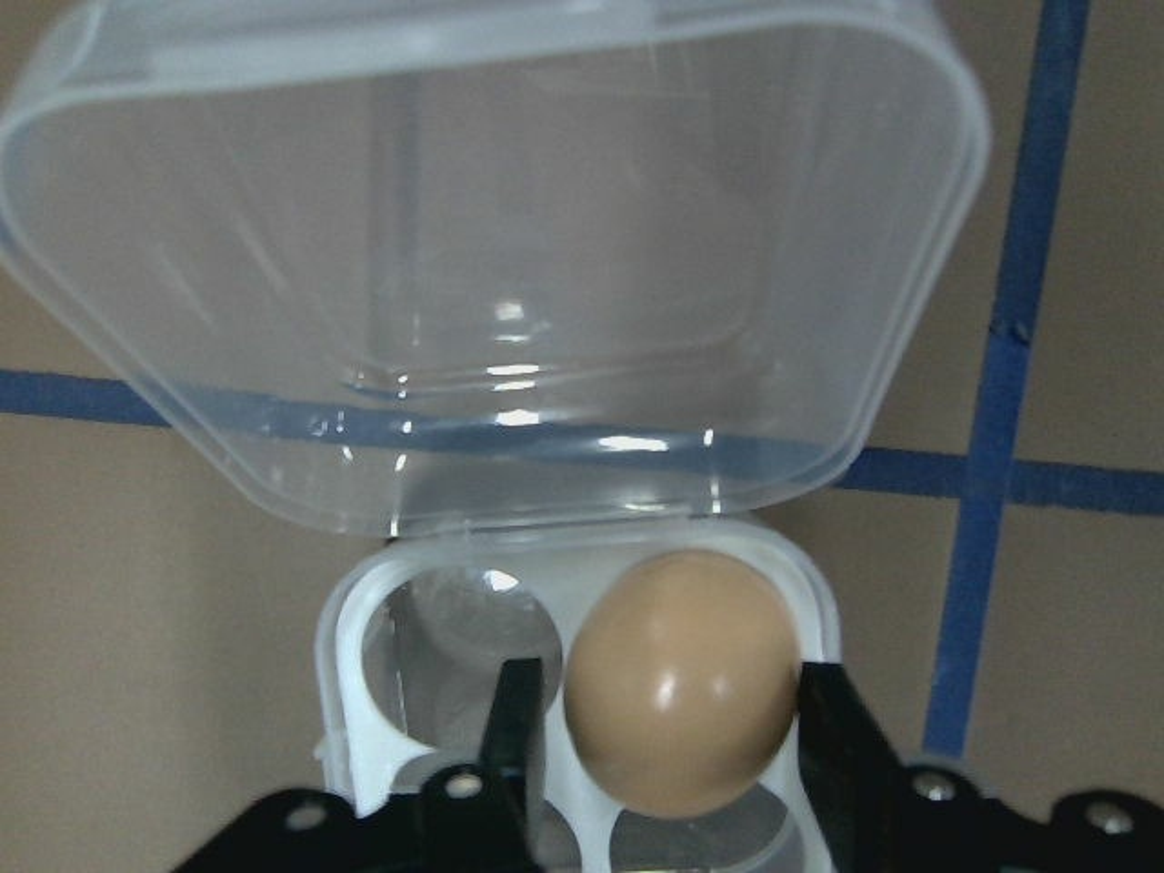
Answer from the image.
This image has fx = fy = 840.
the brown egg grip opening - 4.0 centimetres
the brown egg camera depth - 14.5 centimetres
